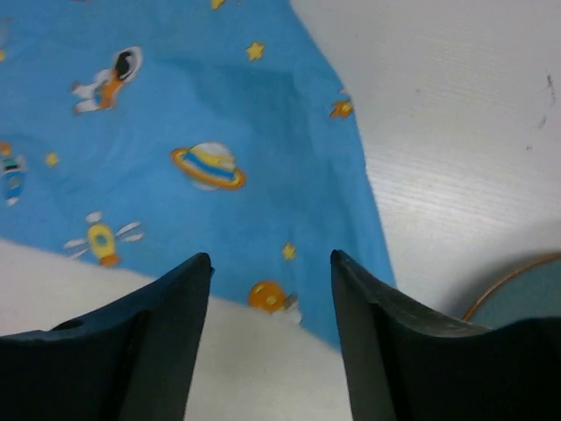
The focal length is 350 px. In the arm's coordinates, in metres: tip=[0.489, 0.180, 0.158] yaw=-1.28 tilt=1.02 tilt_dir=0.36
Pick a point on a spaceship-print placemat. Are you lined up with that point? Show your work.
Spaceship-print placemat: pixel (173, 129)
Spot straight below the gripper: (294, 259)
Offset right in the picture ≈ -0.097 m
Offset up in the picture ≈ 0.106 m
Picture right, in the arm's axes = (cos(yaw), sin(yaw)) = (cos(-1.28), sin(-1.28)) = (0.287, -0.958)
Picture up, in the arm's axes = (-sin(yaw), cos(yaw)) = (0.958, 0.287)
Move = offset right × picture right + offset up × picture up = -0.097 × (0.287, -0.958) + 0.106 × (0.958, 0.287) = (0.074, 0.123) m
Target = tip + move = (0.489, 0.180) + (0.074, 0.123) = (0.563, 0.303) m
Distance to move = √(0.074² + 0.123²) = 0.144 m
Lined up (within 0.02 m)? 0.144 ≥ 0.02, so no
